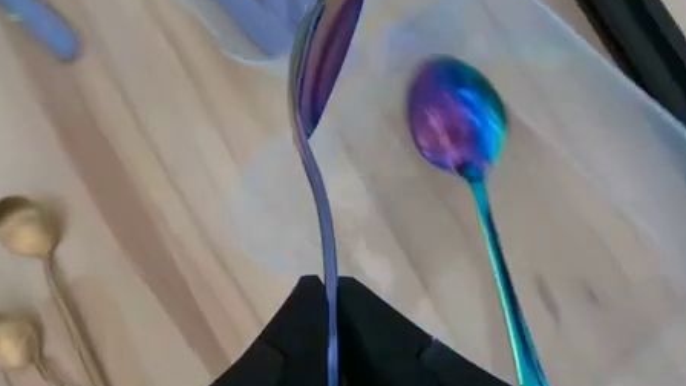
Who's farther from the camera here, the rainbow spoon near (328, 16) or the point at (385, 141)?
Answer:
point at (385, 141)
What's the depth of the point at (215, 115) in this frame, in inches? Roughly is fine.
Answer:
11
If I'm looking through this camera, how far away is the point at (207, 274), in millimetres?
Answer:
275
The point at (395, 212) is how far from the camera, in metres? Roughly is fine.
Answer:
0.27
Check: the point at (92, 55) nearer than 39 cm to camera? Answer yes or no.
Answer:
yes
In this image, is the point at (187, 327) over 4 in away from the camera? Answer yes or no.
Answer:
yes
